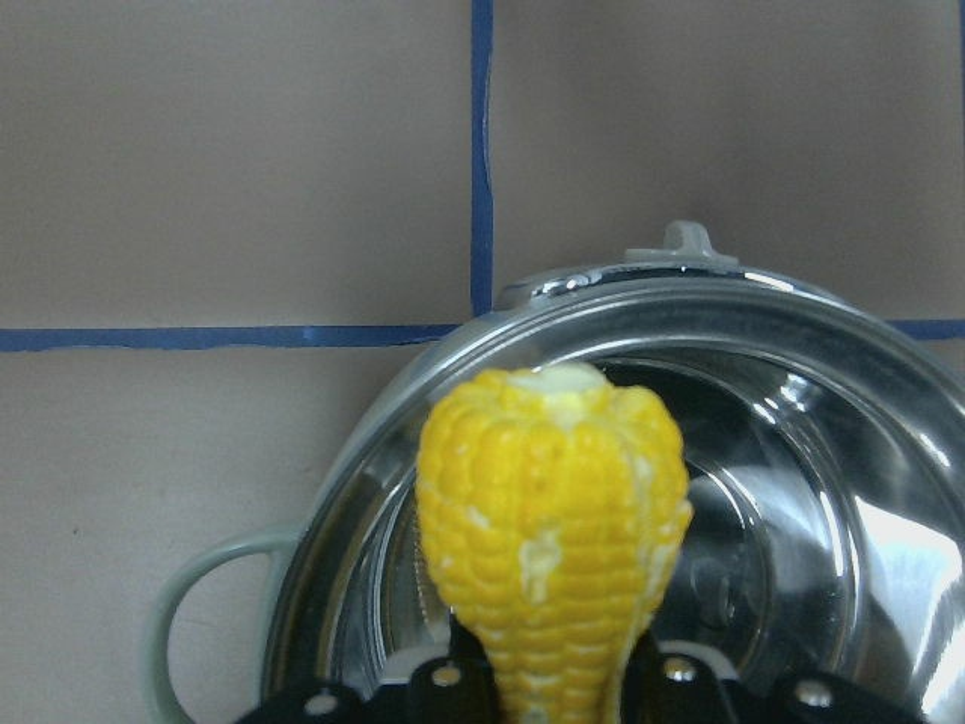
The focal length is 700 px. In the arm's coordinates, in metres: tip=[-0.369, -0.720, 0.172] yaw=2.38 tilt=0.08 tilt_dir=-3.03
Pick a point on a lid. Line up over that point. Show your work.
Lid: at (765, 592)
Spot straight below the gripper: (540, 614)
Gap right in the image: about 0.102 m
Gap up in the image: about -0.037 m (as if seen from straight overhead; perspective puts the point's pixel above the landing spot)
Image right, in the arm's axes = (cos(yaw), sin(yaw)) = (cos(2.38), sin(2.38)) = (-0.724, 0.690)
Image up, in the arm's axes = (-sin(yaw), cos(yaw)) = (-0.690, -0.724)
Move = gap right * image right + gap up * image up = 0.102 * (-0.724, 0.690) + (-0.037) * (-0.690, -0.724) = (-0.048, 0.097) m
Target = tip + move = (-0.369, -0.720) + (-0.048, 0.097) = (-0.417, -0.623) m
Length of the move = sqrt((-0.048)^2 + 0.097^2) = 0.108 m
Lined up before moving (within 0.02 m)? 0.108 >= 0.02, so no
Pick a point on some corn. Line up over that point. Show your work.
Corn: at (554, 509)
Spot straight below the gripper: (540, 614)
Gap right in the image: about -0.002 m
Gap up in the image: about 0.034 m
Image right, in the arm's axes = (cos(yaw), sin(yaw)) = (cos(2.38), sin(2.38)) = (-0.724, 0.690)
Image up, in the arm's axes = (-sin(yaw), cos(yaw)) = (-0.690, -0.724)
Move = gap right * image right + gap up * image up = -0.002 * (-0.724, 0.690) + 0.034 * (-0.690, -0.724) = (-0.022, -0.026) m
Target = tip + move = (-0.369, -0.720) + (-0.022, -0.026) = (-0.391, -0.746) m
Length of the move = sqrt((-0.022)^2 + (-0.026)^2) = 0.034 m
Lined up before moving (within 0.02 m)? 0.034 >= 0.02, so no
